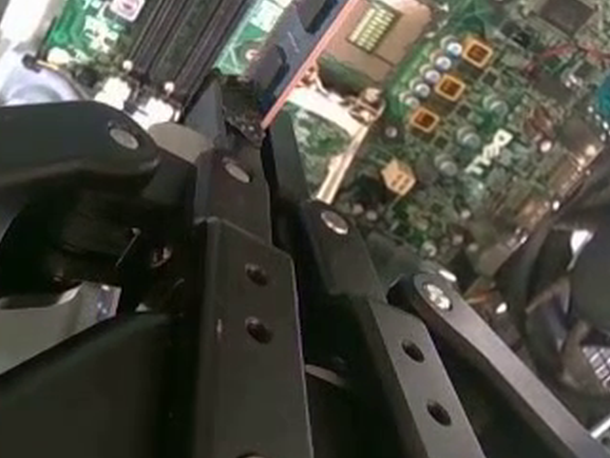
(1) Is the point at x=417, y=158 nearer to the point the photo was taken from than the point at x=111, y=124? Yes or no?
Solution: no
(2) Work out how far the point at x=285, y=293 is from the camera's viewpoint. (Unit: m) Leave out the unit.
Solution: 0.093
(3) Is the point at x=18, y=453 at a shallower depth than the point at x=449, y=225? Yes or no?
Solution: yes
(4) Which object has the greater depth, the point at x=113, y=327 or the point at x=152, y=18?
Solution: point at x=152, y=18
